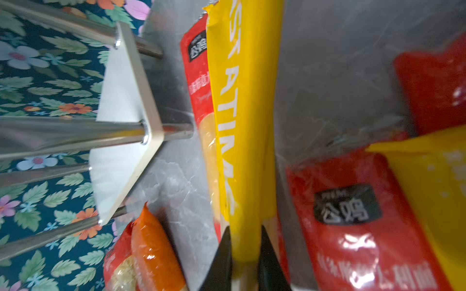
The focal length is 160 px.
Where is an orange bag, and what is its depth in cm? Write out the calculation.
Position in the image: (159, 275)
Edges: (134, 259), (170, 245)
Size in pixels = √((170 - 134)² + (259 - 245)²) = 39 px
Actual size ≈ 7.5 cm
Distance from the camera = focal length · actual size / size in pixels = 160 · 7.5 / 39 = 30.8 cm
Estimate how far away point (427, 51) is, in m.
0.096
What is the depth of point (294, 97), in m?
0.149
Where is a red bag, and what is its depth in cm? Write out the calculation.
Position in the image: (369, 250)
Edges: (307, 247), (414, 216)
Size in pixels = √((414 - 307)² + (247 - 216)²) = 111 px
Actual size ≈ 6.9 cm
Distance from the camera = focal length · actual size / size in pixels = 160 · 6.9 / 111 = 9.9 cm
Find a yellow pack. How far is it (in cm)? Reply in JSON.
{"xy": [426, 159], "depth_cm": 7.2}
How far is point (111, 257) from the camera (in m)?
0.433
